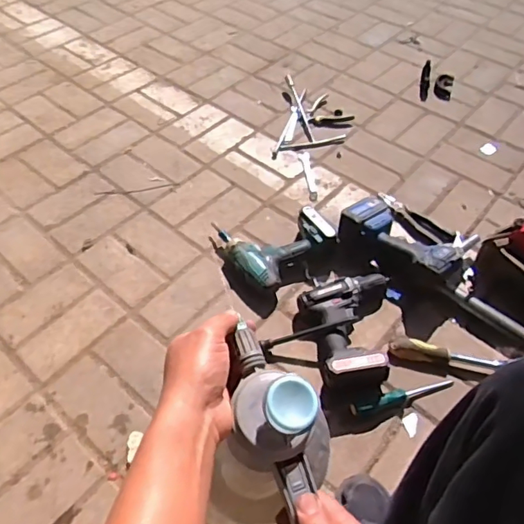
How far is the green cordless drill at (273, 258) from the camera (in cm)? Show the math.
Opposite edges: (222, 254), (337, 233)
Physical span parallel to the image plane ≈ 24.9 cm
Span in pixels = √((337 − 222)² + (254 − 233)²) = 117 px
Focal length ≈ 510 px
Distance from the camera = focal length × physical span / span in pixels = 510 × 24.9 / 117 = 108.5 cm
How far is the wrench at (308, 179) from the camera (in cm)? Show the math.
Opposite edges: (302, 151), (313, 202)
Physical span parallel to the image plane ≈ 12.8 cm
Span in pixels = √((313 − 302)² + (202 − 151)²) = 52 px
Distance from the camera = focal length × physical span / span in pixels = 510 × 12.8 / 52 = 125.5 cm
